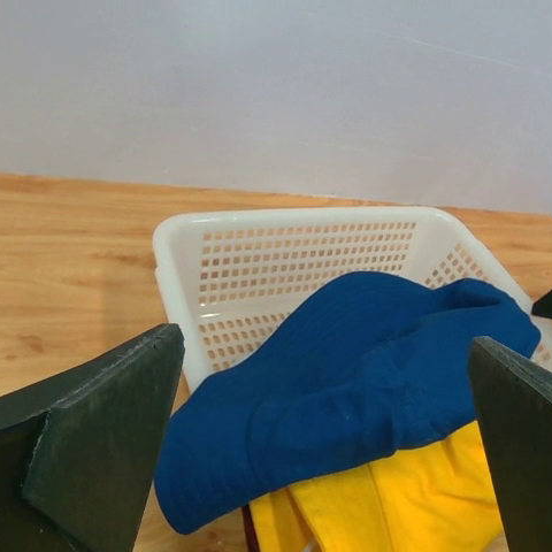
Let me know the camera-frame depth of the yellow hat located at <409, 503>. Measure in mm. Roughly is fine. 273 mm
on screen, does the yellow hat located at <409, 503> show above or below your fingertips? below
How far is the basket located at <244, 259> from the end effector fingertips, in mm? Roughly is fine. 345 mm
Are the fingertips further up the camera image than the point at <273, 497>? yes
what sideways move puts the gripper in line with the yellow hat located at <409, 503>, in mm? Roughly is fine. 47 mm right
